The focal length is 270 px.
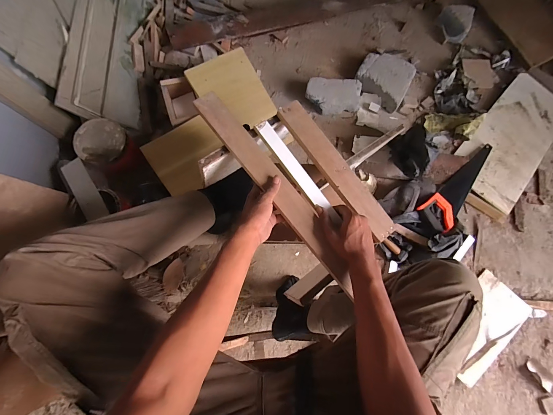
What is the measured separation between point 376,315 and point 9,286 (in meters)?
0.541

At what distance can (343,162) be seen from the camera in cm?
56.8

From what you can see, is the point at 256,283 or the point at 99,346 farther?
the point at 256,283

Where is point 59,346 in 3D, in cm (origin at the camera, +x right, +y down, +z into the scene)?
(-30.4, 19.4, 37.9)

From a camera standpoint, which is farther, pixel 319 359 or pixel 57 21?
pixel 57 21

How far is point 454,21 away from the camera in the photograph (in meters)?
1.090

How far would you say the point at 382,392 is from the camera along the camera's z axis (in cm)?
35.3

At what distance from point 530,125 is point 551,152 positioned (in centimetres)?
12.6

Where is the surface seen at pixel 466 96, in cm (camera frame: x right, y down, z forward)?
(75.1, -43.7, 106.1)

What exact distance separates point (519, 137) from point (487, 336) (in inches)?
29.45

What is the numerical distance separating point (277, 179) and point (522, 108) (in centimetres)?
114.6

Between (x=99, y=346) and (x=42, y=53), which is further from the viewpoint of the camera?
(x=42, y=53)

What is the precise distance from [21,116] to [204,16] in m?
0.761

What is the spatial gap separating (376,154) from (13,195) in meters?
1.059

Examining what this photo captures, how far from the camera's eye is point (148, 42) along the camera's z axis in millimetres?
1045

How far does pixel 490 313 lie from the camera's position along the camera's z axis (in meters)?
0.892

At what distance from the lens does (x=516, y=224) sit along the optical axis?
955 mm

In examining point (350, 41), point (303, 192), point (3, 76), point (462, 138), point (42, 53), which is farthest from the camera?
point (350, 41)

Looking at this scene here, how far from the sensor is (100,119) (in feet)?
2.838

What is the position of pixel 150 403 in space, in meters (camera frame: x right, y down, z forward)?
(-0.129, 0.201, 0.278)

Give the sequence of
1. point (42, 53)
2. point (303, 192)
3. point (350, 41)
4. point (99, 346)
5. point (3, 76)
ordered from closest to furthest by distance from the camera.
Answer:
point (99, 346) → point (303, 192) → point (3, 76) → point (42, 53) → point (350, 41)

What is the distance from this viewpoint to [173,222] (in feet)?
1.819

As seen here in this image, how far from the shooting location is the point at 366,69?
103.2 cm
